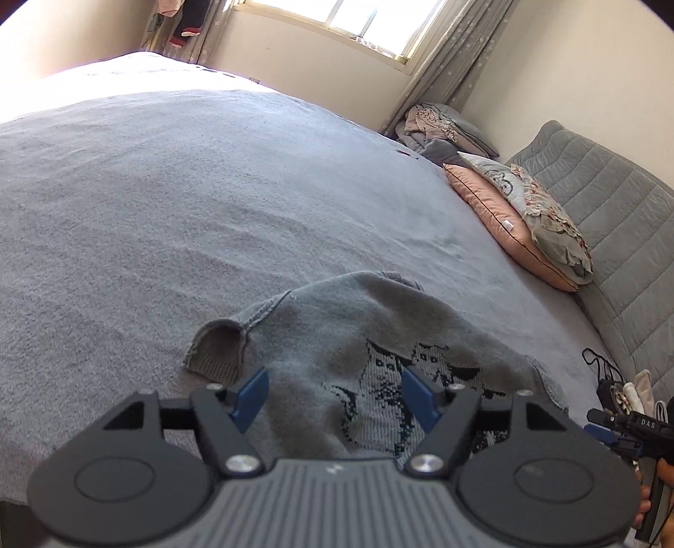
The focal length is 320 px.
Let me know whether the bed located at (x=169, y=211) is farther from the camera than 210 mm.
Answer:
Yes.
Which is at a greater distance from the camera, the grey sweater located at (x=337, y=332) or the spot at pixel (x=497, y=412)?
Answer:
The grey sweater located at (x=337, y=332).
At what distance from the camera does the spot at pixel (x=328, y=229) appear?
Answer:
Approx. 466 mm.
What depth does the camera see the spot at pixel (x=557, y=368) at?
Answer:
Approx. 516 mm.
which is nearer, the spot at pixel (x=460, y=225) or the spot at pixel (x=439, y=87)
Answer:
The spot at pixel (x=460, y=225).
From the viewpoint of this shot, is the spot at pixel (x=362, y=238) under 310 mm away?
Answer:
No.
